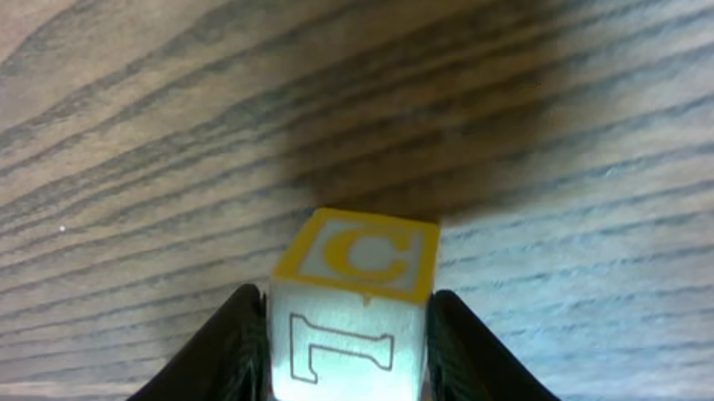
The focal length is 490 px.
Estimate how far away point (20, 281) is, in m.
0.153
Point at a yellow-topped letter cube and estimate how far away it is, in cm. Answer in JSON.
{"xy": [354, 271], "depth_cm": 9.0}
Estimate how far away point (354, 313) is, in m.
0.083
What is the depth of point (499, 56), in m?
0.098
